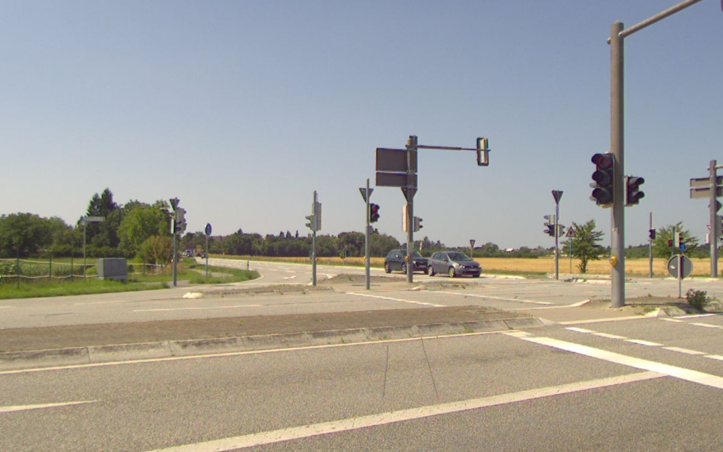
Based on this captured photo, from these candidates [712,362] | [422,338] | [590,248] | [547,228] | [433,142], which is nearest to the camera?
[712,362]

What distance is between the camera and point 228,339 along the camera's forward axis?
8.39m

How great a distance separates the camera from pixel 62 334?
779 centimetres

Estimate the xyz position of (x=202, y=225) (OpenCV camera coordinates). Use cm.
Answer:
(-807, -3, 3210)

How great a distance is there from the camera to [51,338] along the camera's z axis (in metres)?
7.65

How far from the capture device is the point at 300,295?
17.1m

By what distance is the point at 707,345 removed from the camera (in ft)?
30.6

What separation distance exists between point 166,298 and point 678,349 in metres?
11.6

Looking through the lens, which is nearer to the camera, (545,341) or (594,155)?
(545,341)

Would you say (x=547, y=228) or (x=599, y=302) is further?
(x=547, y=228)

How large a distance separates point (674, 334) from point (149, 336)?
26.1ft

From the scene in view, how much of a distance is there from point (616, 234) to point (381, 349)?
876 cm

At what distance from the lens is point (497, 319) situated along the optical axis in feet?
37.0

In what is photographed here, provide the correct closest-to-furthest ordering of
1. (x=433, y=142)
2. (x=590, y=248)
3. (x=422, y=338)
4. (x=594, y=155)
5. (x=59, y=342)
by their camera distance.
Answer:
(x=59, y=342) → (x=422, y=338) → (x=594, y=155) → (x=433, y=142) → (x=590, y=248)

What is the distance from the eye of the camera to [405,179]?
97.1 ft

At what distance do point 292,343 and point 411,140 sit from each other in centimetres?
2231

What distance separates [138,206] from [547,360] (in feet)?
228

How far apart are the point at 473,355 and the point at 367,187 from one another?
15.7m

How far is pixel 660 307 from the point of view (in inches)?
560

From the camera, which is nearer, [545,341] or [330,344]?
[330,344]

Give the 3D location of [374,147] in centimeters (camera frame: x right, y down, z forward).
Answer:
(54, -343, 2938)

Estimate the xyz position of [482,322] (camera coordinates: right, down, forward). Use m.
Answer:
(2.02, 1.56, 11.03)

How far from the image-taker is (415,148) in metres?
29.8
